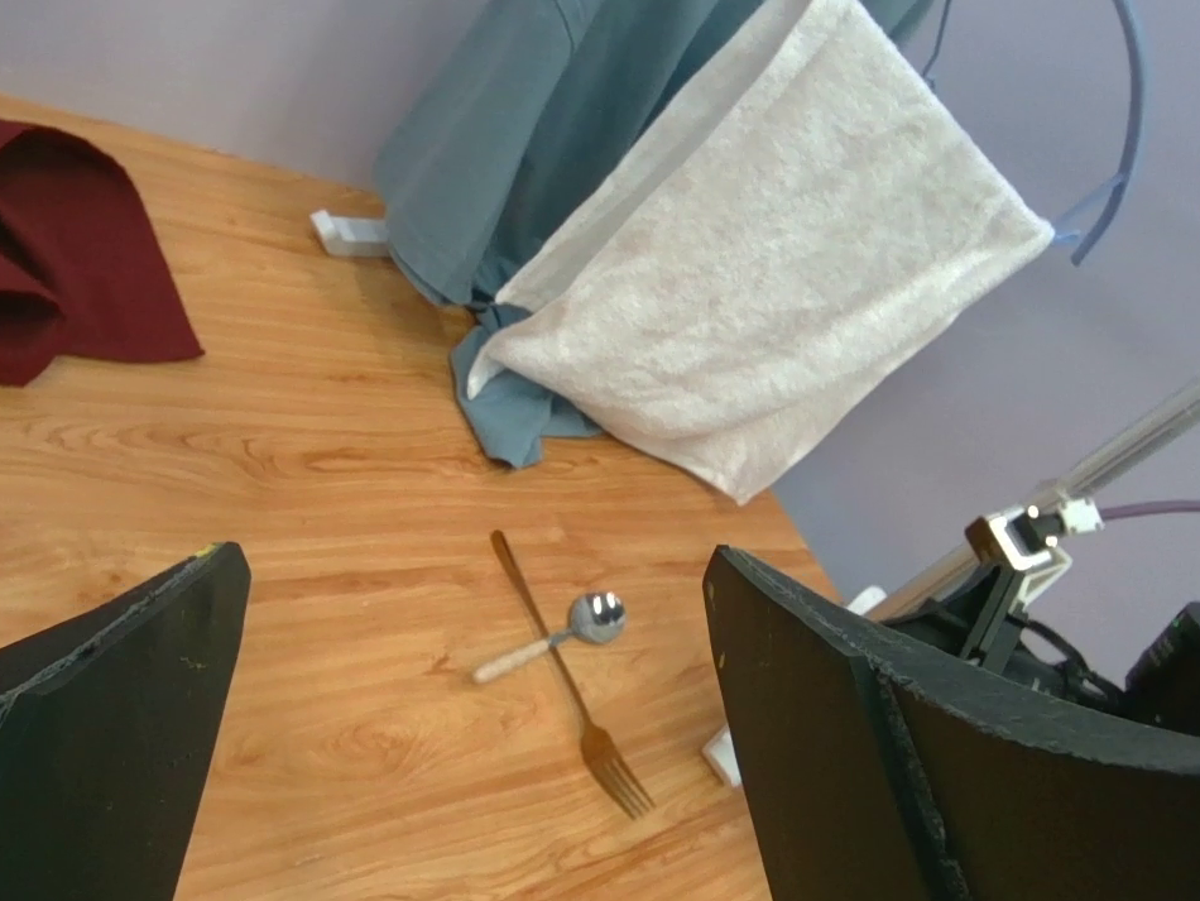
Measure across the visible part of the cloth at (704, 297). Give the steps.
Real size ≈ 32.8 cm
Edges: (578, 406), (936, 99)
Apparent size = √((936 - 578)² + (406 - 99)²) = 472 px
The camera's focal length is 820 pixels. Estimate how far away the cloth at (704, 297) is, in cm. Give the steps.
Depth = focal length × real size / apparent size = 820 × 32.8 / 472 = 57.0 cm
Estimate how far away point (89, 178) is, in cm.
59.5
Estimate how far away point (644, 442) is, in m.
0.76
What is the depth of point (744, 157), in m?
0.54
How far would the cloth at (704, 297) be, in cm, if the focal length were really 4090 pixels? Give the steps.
Depth = focal length × real size / apparent size = 4090 × 32.8 / 472 = 284.2 cm
